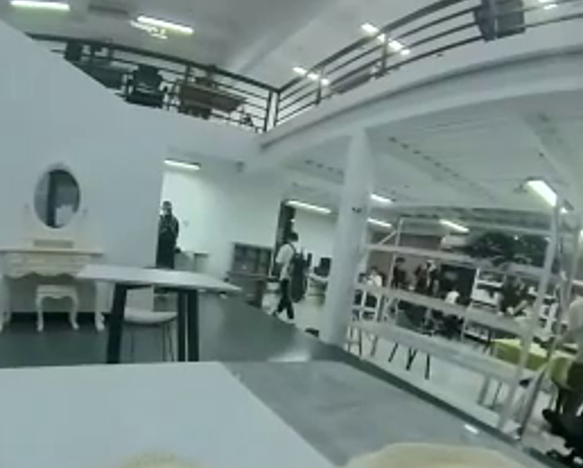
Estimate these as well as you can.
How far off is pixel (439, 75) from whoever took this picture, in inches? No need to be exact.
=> 113in.
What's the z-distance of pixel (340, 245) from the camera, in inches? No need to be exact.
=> 147in.
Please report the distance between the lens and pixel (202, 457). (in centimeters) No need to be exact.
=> 25cm.
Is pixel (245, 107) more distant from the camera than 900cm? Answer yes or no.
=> No.
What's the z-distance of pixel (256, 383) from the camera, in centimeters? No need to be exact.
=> 44cm.
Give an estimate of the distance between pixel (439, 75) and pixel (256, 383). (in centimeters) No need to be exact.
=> 316cm.
